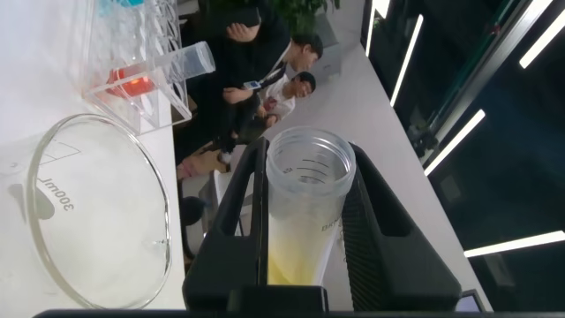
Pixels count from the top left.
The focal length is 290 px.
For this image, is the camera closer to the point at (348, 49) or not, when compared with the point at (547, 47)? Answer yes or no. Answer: no
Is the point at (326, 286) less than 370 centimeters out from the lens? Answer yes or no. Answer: yes
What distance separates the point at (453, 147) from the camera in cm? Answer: 398 centimeters
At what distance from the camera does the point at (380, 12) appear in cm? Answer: 417 centimeters
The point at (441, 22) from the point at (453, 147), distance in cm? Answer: 165 centimeters
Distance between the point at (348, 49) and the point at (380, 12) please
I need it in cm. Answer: 86 centimeters
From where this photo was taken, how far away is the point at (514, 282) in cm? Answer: 382 centimeters
